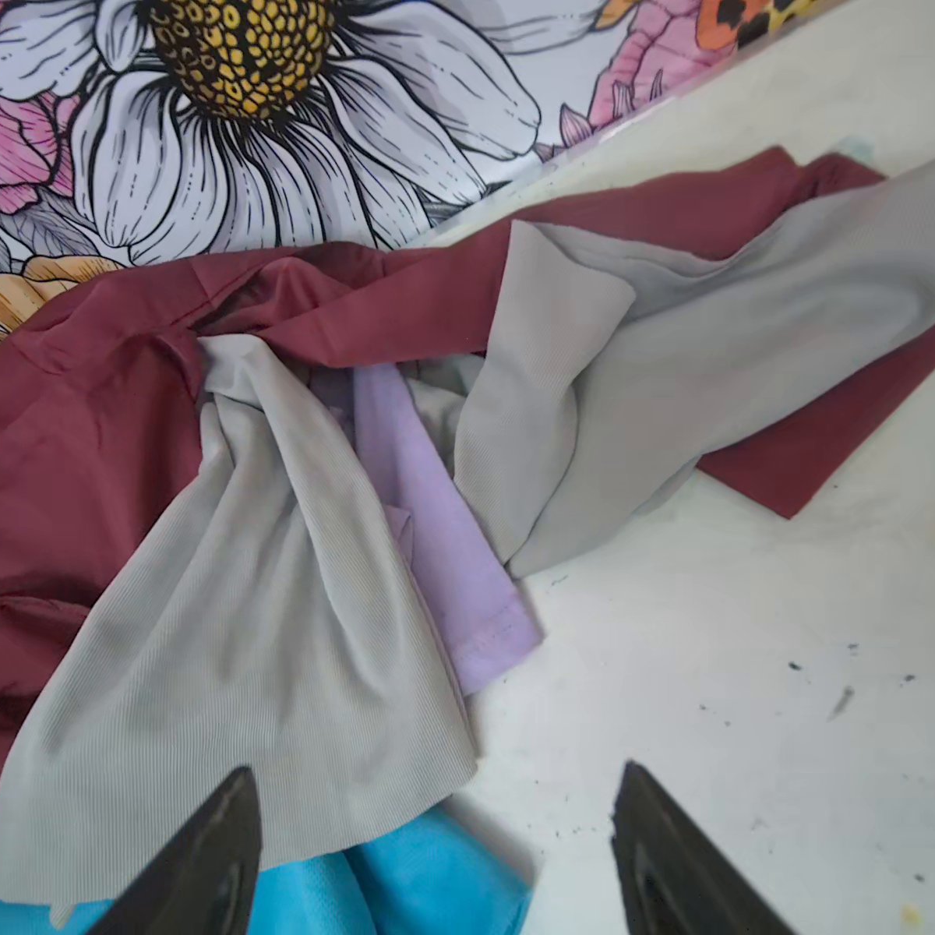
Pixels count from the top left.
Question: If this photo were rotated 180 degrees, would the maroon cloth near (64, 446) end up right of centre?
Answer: Yes

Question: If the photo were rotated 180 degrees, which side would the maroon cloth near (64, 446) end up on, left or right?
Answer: Right

